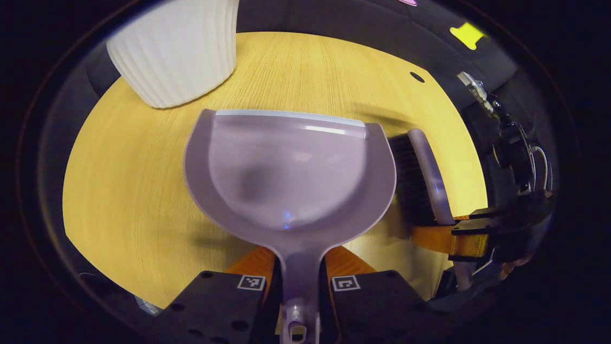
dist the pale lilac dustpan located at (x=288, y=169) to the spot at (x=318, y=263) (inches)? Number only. 3.7
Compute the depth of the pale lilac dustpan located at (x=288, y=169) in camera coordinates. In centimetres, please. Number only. 15.8
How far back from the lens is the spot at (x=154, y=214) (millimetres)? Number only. 129
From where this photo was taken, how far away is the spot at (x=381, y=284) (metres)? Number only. 0.063
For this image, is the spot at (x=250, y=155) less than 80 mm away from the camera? No
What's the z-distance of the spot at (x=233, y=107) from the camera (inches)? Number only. 7.5
